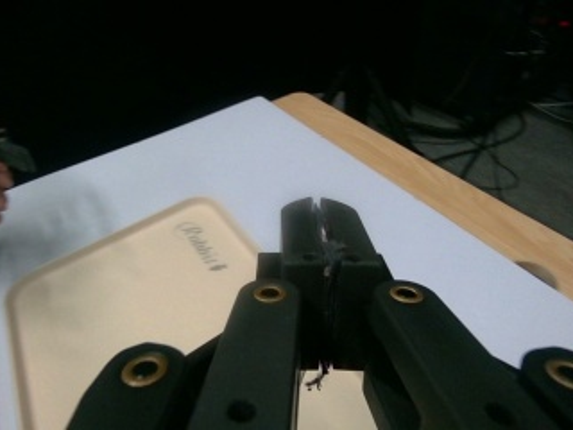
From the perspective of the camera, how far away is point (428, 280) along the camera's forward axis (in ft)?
1.35

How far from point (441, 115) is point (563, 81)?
2.272ft

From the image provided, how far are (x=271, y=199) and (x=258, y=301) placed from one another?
45.8 cm

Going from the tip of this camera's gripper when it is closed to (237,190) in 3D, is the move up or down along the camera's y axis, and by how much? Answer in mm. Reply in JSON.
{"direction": "up", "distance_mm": 40}

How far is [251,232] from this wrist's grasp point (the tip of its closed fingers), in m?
0.38

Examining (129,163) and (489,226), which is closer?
(489,226)

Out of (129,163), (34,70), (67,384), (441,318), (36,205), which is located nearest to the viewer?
(441,318)

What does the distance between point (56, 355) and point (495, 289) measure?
44.3 centimetres

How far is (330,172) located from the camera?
561mm

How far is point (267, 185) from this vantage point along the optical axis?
1.811 ft

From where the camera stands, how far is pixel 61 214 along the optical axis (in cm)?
54.2

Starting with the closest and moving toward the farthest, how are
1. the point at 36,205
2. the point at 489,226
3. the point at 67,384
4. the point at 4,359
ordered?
the point at 67,384
the point at 4,359
the point at 489,226
the point at 36,205

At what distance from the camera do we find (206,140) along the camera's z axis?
25.82 inches

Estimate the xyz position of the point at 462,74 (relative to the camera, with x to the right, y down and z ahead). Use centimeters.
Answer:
(65.9, -52.6, 146.4)

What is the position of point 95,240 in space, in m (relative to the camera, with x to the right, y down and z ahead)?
(-0.247, 0.034, 0.496)

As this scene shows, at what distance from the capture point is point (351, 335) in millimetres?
81

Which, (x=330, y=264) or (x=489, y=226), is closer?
(x=330, y=264)

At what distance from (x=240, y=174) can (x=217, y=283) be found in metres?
0.20

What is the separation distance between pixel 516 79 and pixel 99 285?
1.86m

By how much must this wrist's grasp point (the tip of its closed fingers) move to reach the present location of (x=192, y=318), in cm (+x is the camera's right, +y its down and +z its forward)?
(-10.3, 9.9, 28.4)

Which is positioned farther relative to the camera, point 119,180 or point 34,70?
point 34,70

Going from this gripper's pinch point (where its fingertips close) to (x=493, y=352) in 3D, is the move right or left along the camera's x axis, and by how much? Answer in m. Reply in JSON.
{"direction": "right", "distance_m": 0.178}

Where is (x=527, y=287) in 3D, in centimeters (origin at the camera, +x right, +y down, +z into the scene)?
(24.2, 7.3, 39.5)

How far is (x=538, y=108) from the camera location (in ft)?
5.88

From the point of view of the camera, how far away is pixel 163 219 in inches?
20.07

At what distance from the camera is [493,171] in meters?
1.51

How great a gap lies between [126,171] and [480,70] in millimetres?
1392
